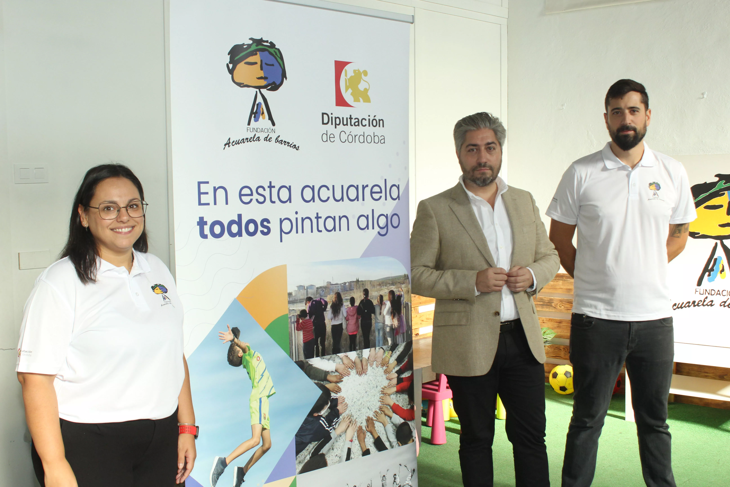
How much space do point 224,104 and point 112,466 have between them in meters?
1.08

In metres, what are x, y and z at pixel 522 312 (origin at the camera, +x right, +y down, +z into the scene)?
(0.58, 0.25, 2.12)

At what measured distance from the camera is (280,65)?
75.2 inches

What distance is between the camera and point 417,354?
3629 millimetres

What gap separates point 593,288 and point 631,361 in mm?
322

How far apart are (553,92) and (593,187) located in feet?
8.66

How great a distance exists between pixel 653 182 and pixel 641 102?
12.6 inches

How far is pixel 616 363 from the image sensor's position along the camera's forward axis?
2266 mm

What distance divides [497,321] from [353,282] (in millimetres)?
537

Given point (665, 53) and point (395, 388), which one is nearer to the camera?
point (395, 388)

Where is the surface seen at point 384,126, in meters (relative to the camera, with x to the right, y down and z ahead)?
(0.07, -0.44, 2.16)

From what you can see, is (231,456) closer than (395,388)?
Yes

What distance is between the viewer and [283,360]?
1.93 meters

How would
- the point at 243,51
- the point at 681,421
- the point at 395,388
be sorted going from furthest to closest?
1. the point at 681,421
2. the point at 395,388
3. the point at 243,51

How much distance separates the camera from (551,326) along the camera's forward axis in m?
4.61

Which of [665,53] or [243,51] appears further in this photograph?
[665,53]

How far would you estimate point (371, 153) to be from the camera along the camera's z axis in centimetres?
213

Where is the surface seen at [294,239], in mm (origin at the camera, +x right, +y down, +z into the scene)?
(-241, -15, 1965)

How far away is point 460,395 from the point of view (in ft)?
7.00

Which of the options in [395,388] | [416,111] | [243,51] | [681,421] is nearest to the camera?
[243,51]

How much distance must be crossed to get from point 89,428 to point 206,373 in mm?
449

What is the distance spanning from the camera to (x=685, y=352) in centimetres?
365

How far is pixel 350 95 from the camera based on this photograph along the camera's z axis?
6.79ft
